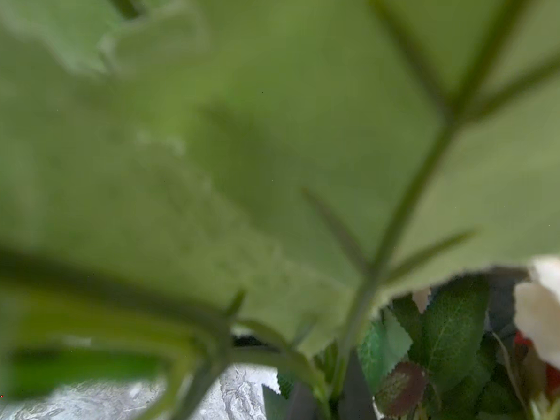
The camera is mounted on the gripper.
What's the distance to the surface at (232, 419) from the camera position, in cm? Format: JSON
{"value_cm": 54.1}
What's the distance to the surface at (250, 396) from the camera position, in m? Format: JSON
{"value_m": 0.597}
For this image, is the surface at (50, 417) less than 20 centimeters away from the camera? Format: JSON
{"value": false}
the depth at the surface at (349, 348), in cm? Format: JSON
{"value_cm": 8.3}
